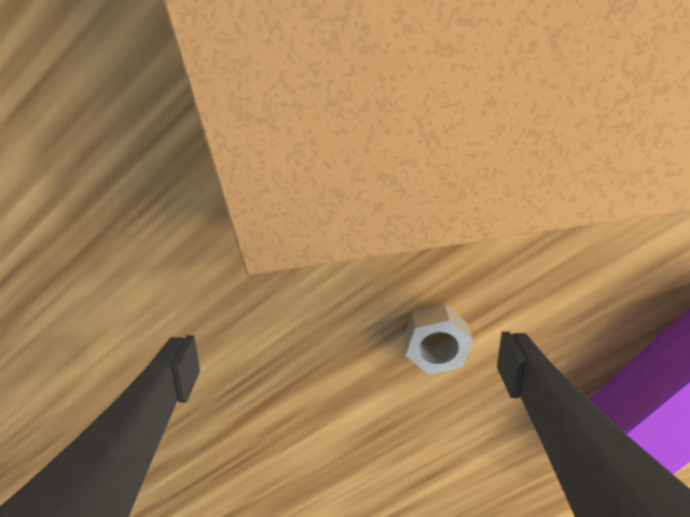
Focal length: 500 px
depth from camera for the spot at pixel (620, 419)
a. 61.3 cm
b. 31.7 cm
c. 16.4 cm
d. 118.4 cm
c. 16.4 cm
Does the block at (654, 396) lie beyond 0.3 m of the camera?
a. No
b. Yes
a. No
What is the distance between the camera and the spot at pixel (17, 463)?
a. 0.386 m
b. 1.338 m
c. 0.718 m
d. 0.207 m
d. 0.207 m
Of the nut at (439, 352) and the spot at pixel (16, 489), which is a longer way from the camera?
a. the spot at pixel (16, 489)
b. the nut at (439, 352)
a. the spot at pixel (16, 489)
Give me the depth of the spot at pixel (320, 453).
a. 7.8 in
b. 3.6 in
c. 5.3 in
a. 7.8 in
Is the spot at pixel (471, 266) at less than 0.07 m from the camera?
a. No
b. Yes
a. No
